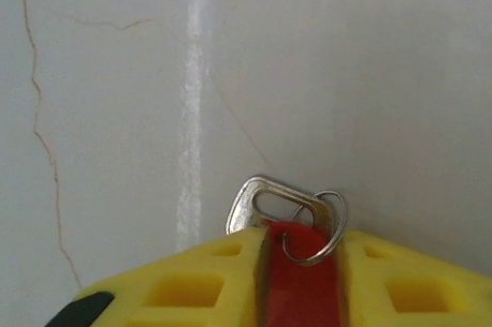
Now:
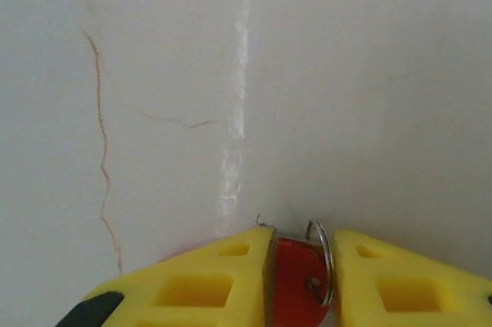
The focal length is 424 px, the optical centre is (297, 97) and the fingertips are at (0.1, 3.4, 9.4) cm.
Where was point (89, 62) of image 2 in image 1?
out of view
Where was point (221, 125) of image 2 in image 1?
[156, 25]
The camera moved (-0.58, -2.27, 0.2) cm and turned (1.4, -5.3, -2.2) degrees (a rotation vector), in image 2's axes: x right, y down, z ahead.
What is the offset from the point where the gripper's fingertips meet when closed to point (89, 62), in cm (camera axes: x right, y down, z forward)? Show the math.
In image 1: out of view, so can't triangulate
Depth by eye ~ 11.0 cm
Right of the camera = (x - centre x) * depth / focal length = (89 - 297) * 11.0 / 424 = -5.4 cm
Down from the camera = (y - centre y) * depth / focal length = (62 - 97) * 11.0 / 424 = -0.9 cm
From the fingertips = (right, down, depth) - fingertips = (-5.4, -0.9, 11.0) - (0.1, 3.4, 9.4) = (-5.5, -4.3, 1.6) cm
If I closed now, would that point be between the fingertips? no
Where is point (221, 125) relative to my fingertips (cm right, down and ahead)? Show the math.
In image 1: (156, 25)
Lens distortion: small
With the camera's turn undone = (156, 25) rotated by (-1.4, 5.3, 2.2) degrees = (201, 33)
Parallax in y = 33 - 125 = -92 px
Pixels from centre = 33 - 97 = -64 px
Depth = (focal length * move down - pixels from centre * move ahead) / parallax = (424 * (-2.27) - (-64) * 0.2) / (-92) = (-962.48 - (-12.8)) / (-92) = -949.68 / (-92) = 10.3 cm
Right of the camera = (x - centre x) * depth / focal length = (221 - 297) * 10.3 / 424 = -1.8 cm
Down from the camera = (y - centre y) * depth / focal length = (125 - 97) * 10.3 / 424 = 0.7 cm
From the fingertips = (right, down, depth) - fingertips = (-1.8, 0.7, 10.3) - (0.1, 3.4, 9.4) = (-1.9, -2.7, 0.9) cm
If I closed now, would that point be between the fingertips? no
